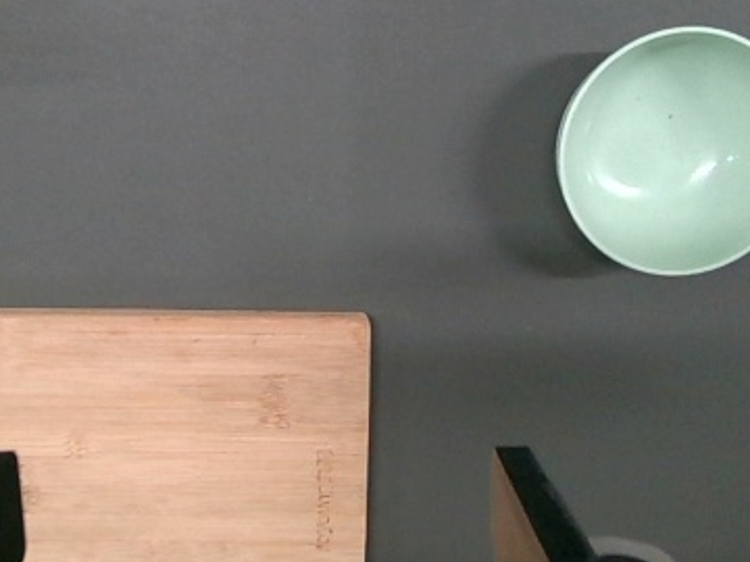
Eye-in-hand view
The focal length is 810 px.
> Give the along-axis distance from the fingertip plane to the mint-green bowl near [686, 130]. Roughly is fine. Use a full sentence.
The remaining forward travel before the fingers are even with the mint-green bowl is 31 cm.
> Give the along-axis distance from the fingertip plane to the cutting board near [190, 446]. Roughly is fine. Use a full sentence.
The remaining forward travel before the fingers are even with the cutting board is 32 cm.
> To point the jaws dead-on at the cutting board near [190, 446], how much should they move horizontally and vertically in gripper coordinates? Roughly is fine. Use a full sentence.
It's 6 cm to the left and 12 cm down in the gripper's frame.
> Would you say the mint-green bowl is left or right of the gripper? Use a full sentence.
The side of the gripper that the mint-green bowl is on is the right.
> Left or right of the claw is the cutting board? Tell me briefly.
The cutting board lies to the gripper's left.
